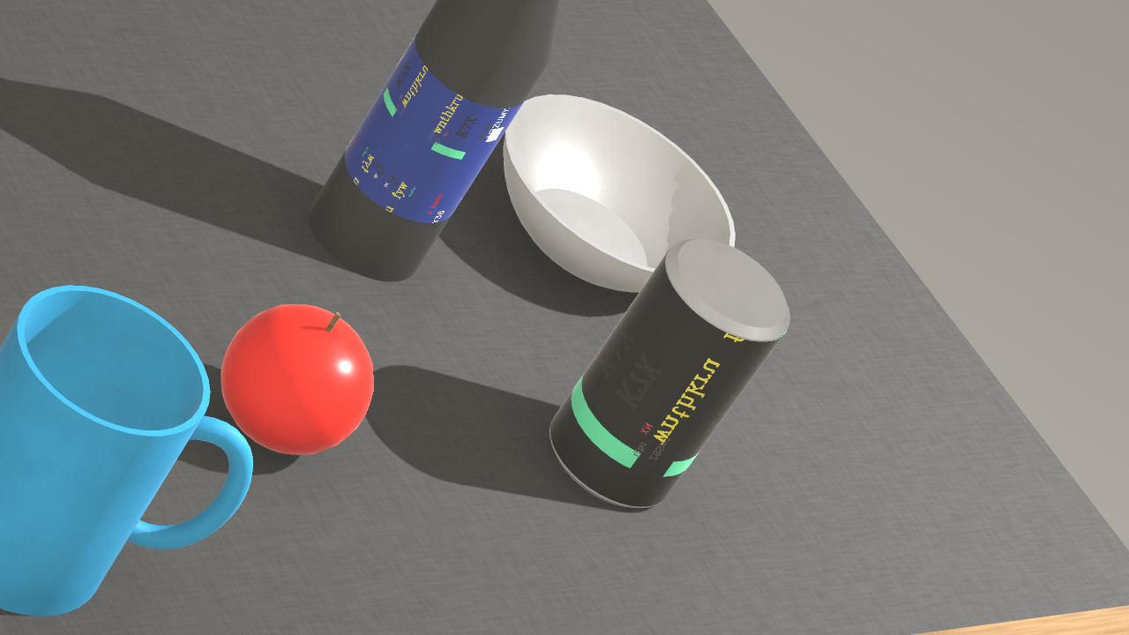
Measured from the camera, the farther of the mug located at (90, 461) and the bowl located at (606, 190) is the bowl.
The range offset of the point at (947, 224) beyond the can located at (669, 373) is 7.2 ft.
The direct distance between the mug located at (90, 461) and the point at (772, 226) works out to 2.1 ft.
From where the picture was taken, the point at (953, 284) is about 12.5 ft away.
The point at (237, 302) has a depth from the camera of 5.6 ft.
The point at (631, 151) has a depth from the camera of 6.3 ft.
